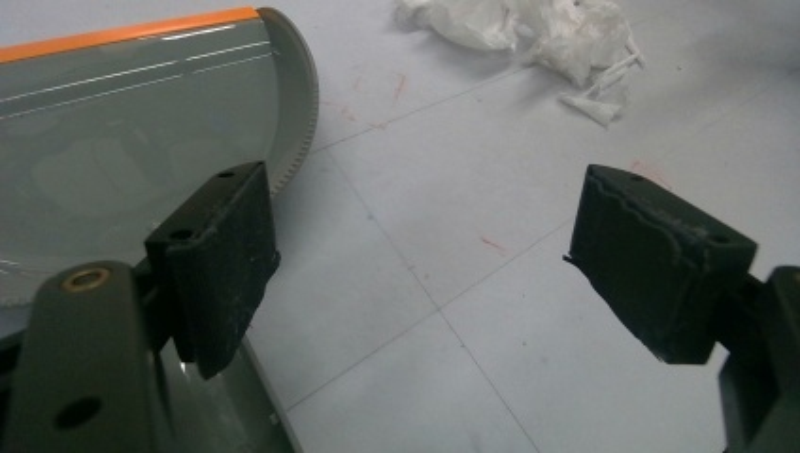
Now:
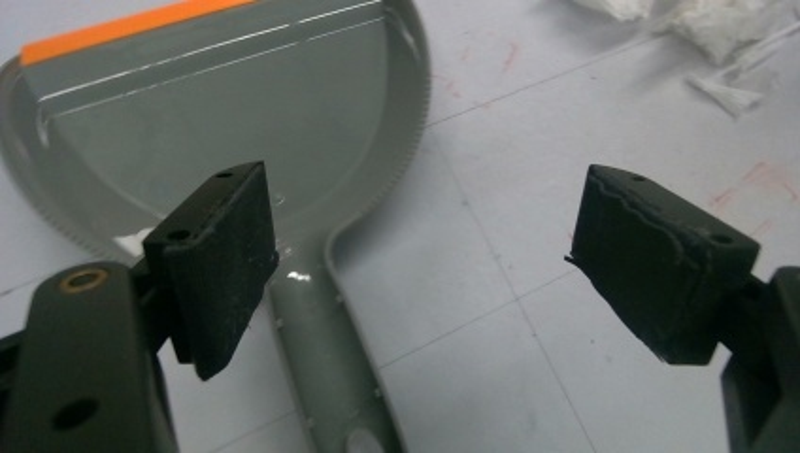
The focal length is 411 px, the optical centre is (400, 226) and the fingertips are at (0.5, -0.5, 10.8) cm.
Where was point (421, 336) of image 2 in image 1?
[336, 364]
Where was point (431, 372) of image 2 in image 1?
[351, 405]
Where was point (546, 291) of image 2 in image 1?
[467, 298]
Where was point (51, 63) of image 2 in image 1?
out of view
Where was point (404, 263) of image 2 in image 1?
[309, 284]
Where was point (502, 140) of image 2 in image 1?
[402, 156]
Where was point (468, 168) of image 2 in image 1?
[371, 184]
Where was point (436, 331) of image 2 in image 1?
[353, 355]
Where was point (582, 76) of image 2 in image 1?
[469, 99]
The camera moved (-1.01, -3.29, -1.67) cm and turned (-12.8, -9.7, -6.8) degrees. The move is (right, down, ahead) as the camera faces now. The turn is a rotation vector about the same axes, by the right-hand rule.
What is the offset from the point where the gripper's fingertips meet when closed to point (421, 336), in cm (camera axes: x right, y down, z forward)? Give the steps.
Same point in image 1: (336, 364)
Lens distortion: small
With the camera's turn undone = (336, 364) rotated by (12.8, 9.7, 6.8) degrees = (398, 262)
Parallax in y = 262 - 336 = -74 px
Pixels from centre = 262 - 226 = 36 px
Depth = (focal length * move down - pixels from centre * move ahead) / parallax = (411 * (-3.29) - 36 * (-1.67)) / (-74) = (-1352.19 - (-60.12)) / (-74) = -1292.07 / (-74) = 17.5 cm
Right of the camera = (x - centre x) * depth / focal length = (421 - 400) * 17.5 / 411 = 0.9 cm
Down from the camera = (y - centre y) * depth / focal length = (336 - 226) * 17.5 / 411 = 4.7 cm
From the fingertips = (right, down, depth) - fingertips = (0.9, 4.7, 17.5) - (0.5, -0.5, 10.8) = (0.4, 5.2, 6.7) cm
Would closing now pinch that exact spot? no
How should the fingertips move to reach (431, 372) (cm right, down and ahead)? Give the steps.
Same point in image 1: (351, 405)
Lens distortion: small
With the camera's turn undone = (351, 405) rotated by (12.8, 9.7, 6.8) degrees = (408, 300)
Parallax in y = 300 - 372 = -72 px
Pixels from centre = 300 - 226 = 74 px
Depth = (focal length * move down - pixels from centre * move ahead) / parallax = (411 * (-3.29) - 74 * (-1.67)) / (-72) = (-1352.19 - (-123.58)) / (-72) = -1228.61 / (-72) = 17.1 cm
Right of the camera = (x - centre x) * depth / focal length = (431 - 400) * 17.1 / 411 = 1.3 cm
Down from the camera = (y - centre y) * depth / focal length = (372 - 226) * 17.1 / 411 = 6.1 cm
From the fingertips = (right, down, depth) - fingertips = (1.3, 6.1, 17.1) - (0.5, -0.5, 10.8) = (0.8, 6.6, 6.3) cm
Would closing now pinch that exact spot? no
